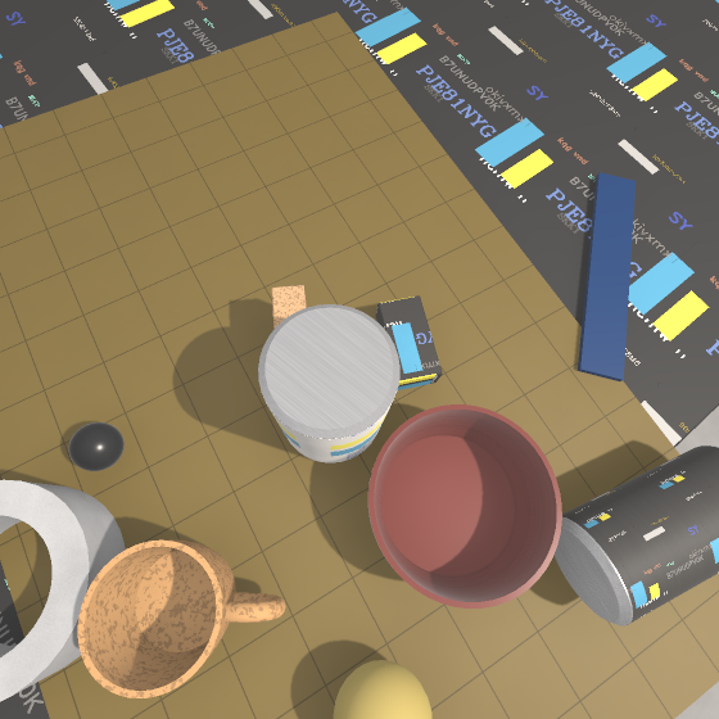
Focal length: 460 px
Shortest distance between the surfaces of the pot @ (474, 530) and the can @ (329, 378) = 0.8 cm
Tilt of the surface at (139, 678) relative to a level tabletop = 88 degrees
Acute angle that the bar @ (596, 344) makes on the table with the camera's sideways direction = 76 degrees
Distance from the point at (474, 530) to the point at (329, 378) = 16.1 cm
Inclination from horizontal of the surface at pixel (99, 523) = 90 degrees
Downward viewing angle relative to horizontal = 71 degrees
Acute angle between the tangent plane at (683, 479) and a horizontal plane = 49 degrees
